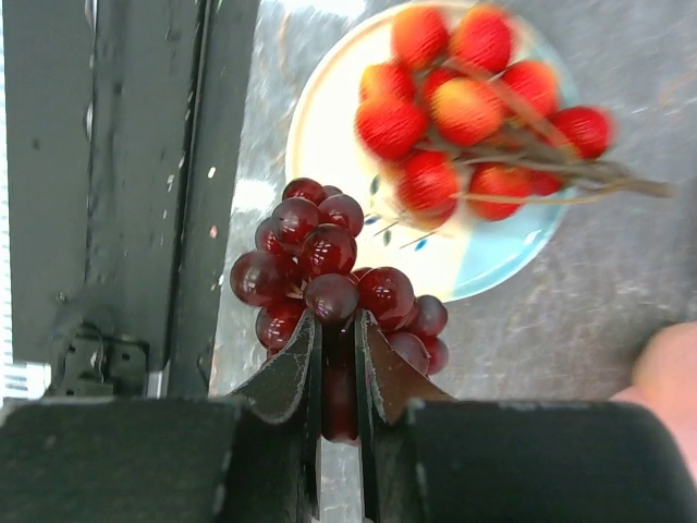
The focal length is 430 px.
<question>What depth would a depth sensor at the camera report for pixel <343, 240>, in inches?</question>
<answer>That's 5.9 in.</answer>
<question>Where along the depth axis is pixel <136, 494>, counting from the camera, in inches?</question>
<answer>I'd estimate 1.2 in.</answer>
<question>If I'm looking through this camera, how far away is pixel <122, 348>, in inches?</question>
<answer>Depth: 13.0 in.</answer>
